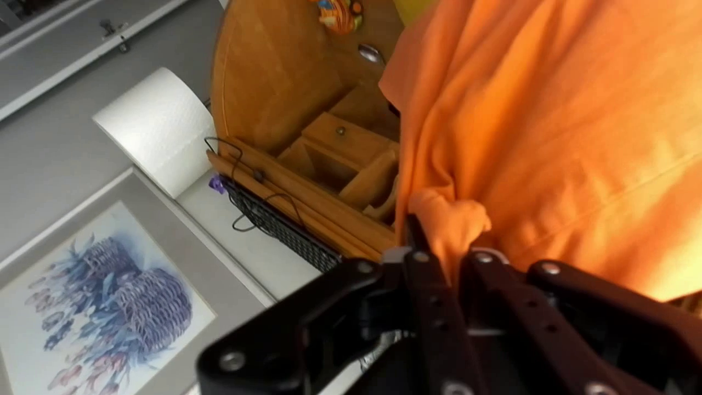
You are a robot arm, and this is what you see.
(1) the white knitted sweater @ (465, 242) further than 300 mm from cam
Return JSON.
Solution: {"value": null}
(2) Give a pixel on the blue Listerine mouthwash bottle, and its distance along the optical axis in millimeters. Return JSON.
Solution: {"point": null, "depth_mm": null}
